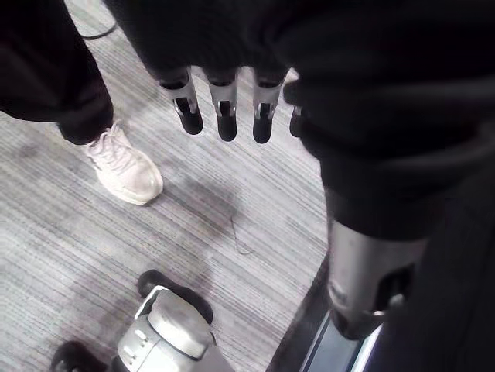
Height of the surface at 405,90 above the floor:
543 mm
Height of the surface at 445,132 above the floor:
541 mm
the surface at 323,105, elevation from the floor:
528 mm
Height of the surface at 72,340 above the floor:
0 mm
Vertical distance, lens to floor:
580 mm
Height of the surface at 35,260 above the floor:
0 mm
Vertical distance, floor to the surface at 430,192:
531 mm
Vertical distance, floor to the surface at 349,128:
530 mm
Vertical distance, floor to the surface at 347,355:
136 mm
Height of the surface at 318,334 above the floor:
130 mm
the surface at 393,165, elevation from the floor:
532 mm
